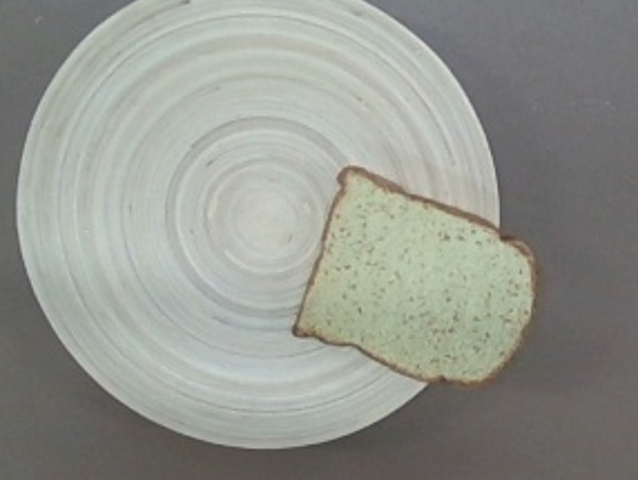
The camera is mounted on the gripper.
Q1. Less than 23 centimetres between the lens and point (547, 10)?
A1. No.

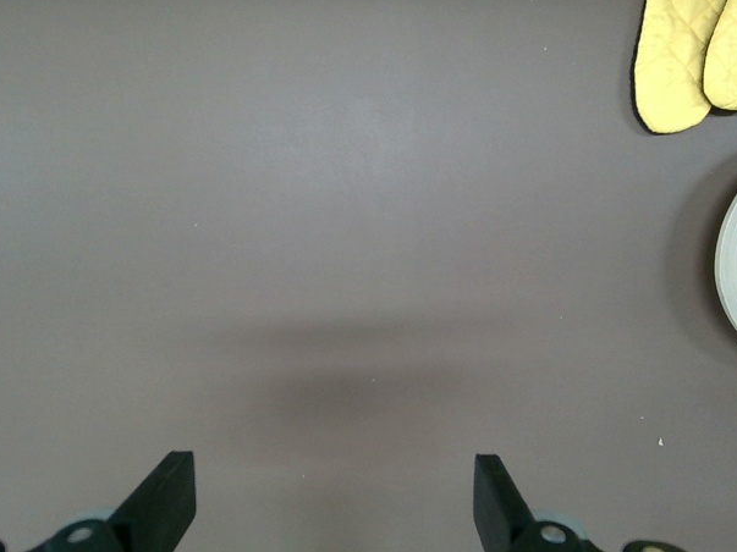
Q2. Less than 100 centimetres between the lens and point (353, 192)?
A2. Yes.

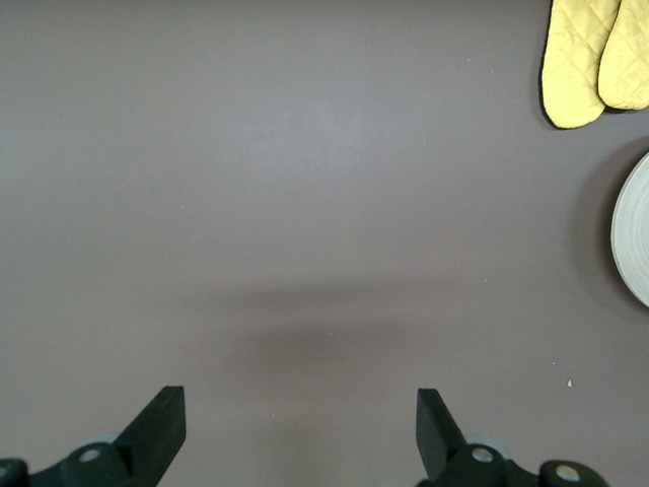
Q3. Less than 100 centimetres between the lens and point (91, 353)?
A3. Yes.

